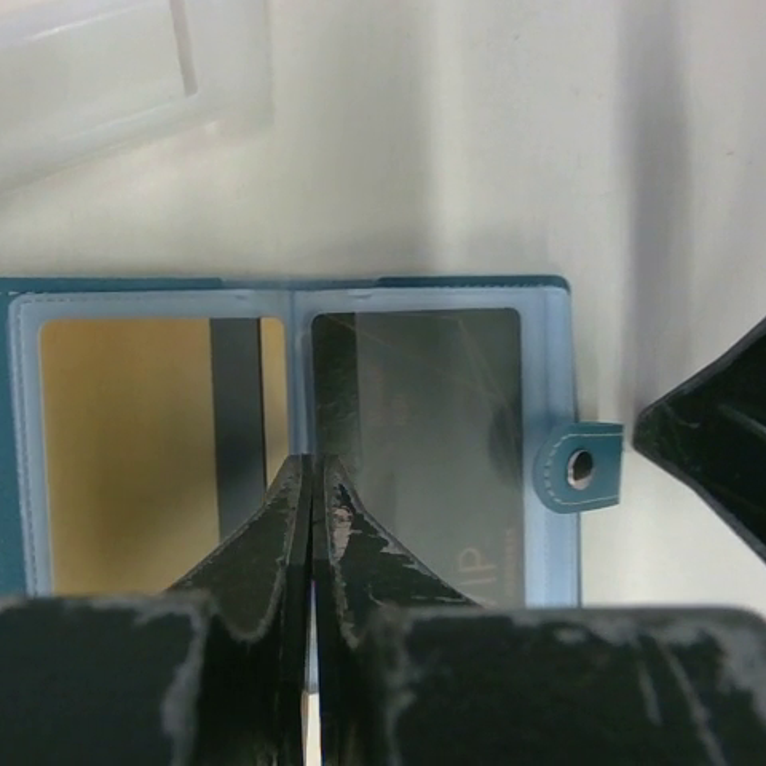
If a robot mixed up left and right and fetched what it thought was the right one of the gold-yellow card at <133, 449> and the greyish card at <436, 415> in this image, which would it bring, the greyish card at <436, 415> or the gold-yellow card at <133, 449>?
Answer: the gold-yellow card
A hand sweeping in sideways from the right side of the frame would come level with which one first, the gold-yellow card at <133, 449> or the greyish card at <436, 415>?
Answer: the greyish card
